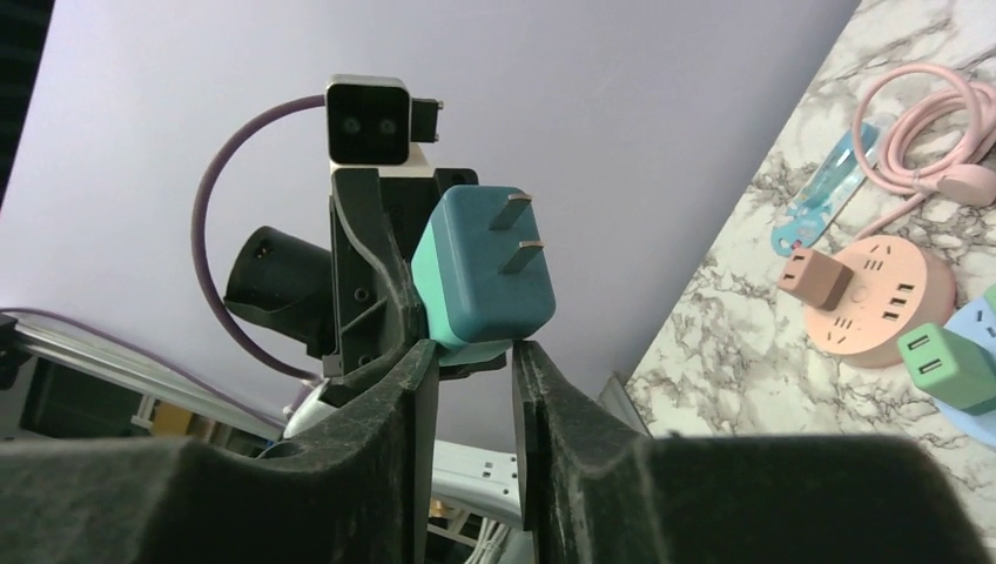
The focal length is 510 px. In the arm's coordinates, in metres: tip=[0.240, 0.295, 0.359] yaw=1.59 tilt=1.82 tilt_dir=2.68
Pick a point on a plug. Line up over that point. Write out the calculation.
Plug: at (482, 276)
Going straight down, the gripper lands at: (478, 348)
Offset right in the image ≈ 0.025 m
Offset up in the image ≈ -0.013 m (as if seen from straight overhead; perspective puts the point's pixel above the landing spot)
Image right, in the arm's axes = (cos(yaw), sin(yaw)) = (cos(1.59), sin(1.59)) = (-0.019, 1.000)
Image up, in the arm's axes = (-sin(yaw), cos(yaw)) = (-1.000, -0.019)
Move = offset right × image right + offset up × image up = 0.025 × (-0.019, 1.000) + (-0.013) × (-1.000, -0.019) = (0.013, 0.025) m
New position = tip + move = (0.240, 0.295) + (0.013, 0.025) = (0.253, 0.320) m
Length of the move = √(0.013² + 0.025²) = 0.028 m
Lined up before the move (within 0.02 m)? 0.028 ≥ 0.02, so no
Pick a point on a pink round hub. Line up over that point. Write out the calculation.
Pink round hub: at (874, 300)
Going straight down, the gripper lands at: (478, 348)
Offset right in the image ≈ 0.077 m
Offset up in the image ≈ 0.238 m
Image right, in the arm's axes = (cos(yaw), sin(yaw)) = (cos(1.59), sin(1.59)) = (-0.019, 1.000)
Image up, in the arm's axes = (-sin(yaw), cos(yaw)) = (-1.000, -0.019)
Move = offset right × image right + offset up × image up = 0.077 × (-0.019, 1.000) + 0.238 × (-1.000, -0.019) = (-0.239, 0.072) m
New position = tip + move = (0.240, 0.295) + (-0.239, 0.072) = (0.001, 0.367) m
Length of the move = √((-0.239)² + 0.072²) = 0.250 m
Lined up before the move (within 0.02 m)? 0.250 ≥ 0.02, so no
